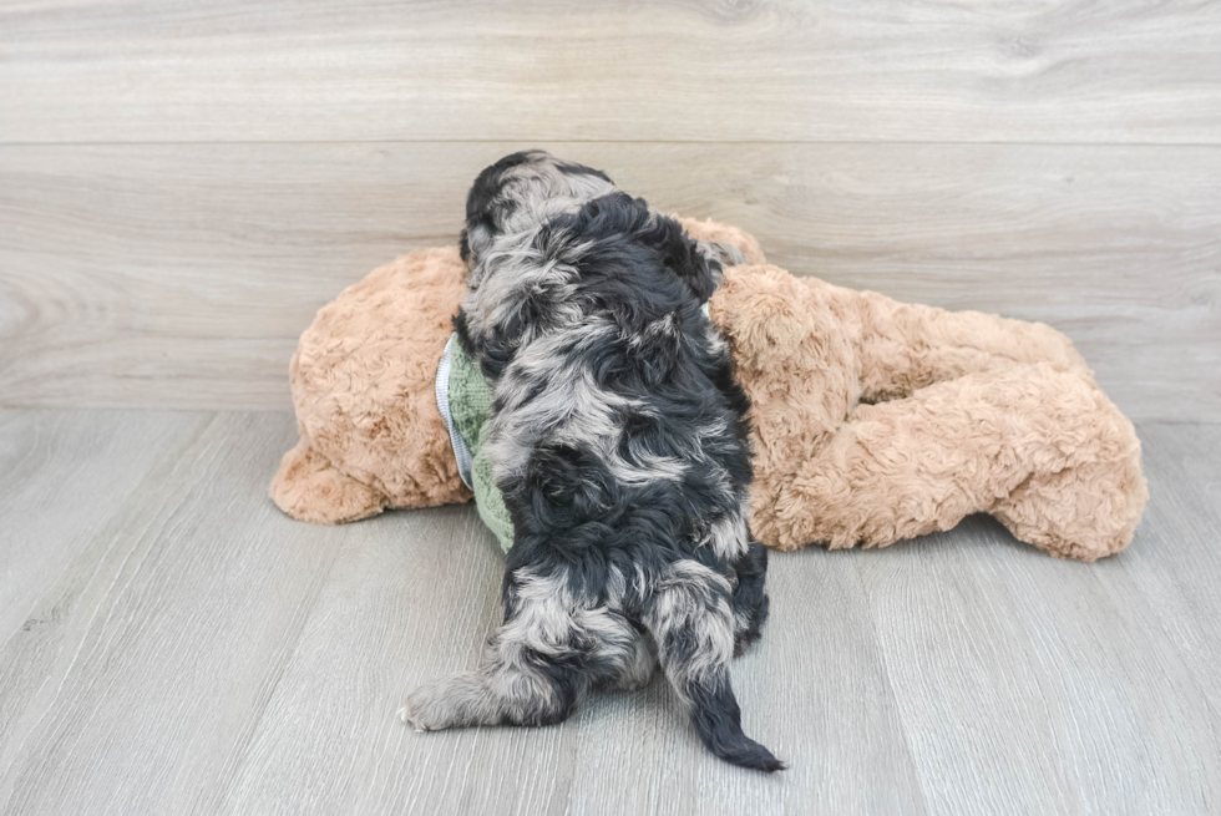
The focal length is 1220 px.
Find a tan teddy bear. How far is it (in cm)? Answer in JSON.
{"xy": [814, 412], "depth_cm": 64.8}
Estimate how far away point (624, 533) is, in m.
0.55
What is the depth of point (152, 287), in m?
0.78
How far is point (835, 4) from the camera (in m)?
0.67
